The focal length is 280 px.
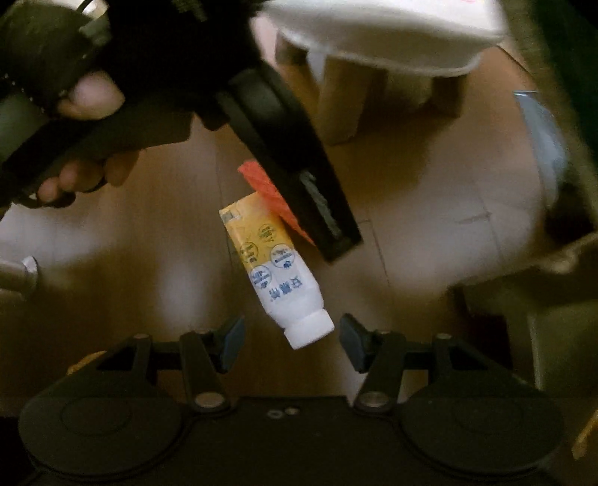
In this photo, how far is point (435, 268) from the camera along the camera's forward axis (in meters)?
0.237

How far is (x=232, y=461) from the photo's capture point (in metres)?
0.039

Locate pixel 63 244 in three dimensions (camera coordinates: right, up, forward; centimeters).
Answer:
(-30.7, 1.1, 27.9)

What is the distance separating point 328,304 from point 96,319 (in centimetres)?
25.4

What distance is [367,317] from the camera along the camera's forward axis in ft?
0.767

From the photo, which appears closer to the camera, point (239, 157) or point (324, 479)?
point (324, 479)

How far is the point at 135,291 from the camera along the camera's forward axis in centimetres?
25.5

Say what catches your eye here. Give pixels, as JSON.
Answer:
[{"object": "tube", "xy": [277, 269]}, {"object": "orange net", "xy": [262, 183]}, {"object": "bluish bag", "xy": [542, 142]}]

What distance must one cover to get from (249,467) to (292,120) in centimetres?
9.1

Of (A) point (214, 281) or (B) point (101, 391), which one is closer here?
(B) point (101, 391)

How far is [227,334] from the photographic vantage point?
0.107 m

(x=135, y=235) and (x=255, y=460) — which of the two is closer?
(x=255, y=460)

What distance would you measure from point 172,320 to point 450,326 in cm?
26.4

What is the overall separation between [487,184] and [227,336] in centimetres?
31.3

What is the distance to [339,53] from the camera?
0.189 metres

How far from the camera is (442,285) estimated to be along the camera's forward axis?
233 millimetres

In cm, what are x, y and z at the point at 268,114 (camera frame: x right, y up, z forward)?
(-0.8, 4.4, 8.0)

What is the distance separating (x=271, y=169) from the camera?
0.093 m
